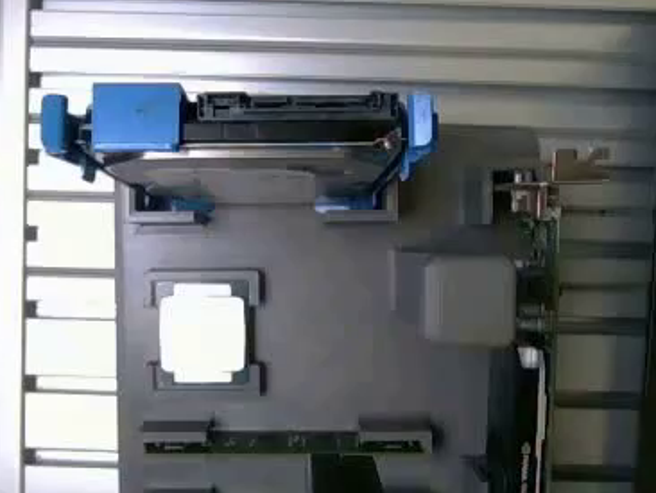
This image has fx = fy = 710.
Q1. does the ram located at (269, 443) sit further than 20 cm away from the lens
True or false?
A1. True.

